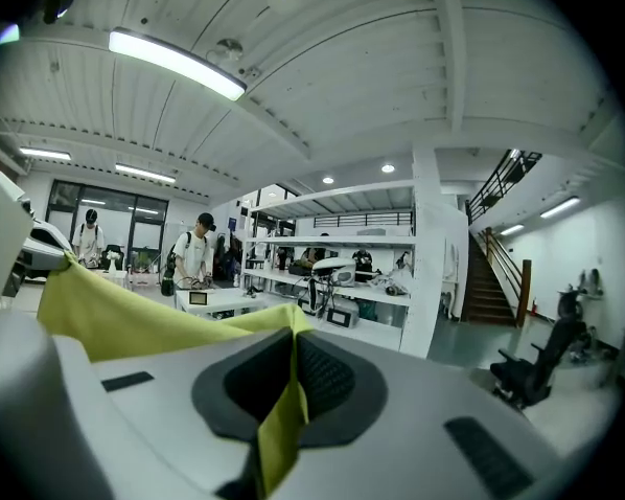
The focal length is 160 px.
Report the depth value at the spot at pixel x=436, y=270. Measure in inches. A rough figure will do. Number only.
48
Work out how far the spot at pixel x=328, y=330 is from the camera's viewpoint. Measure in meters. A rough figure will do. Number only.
1.31
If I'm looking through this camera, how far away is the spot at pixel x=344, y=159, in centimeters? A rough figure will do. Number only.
192
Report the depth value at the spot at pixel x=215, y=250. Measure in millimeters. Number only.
4265
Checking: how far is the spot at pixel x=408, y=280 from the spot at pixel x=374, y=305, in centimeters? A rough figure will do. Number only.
155
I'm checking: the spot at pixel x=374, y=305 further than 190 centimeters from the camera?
Yes.
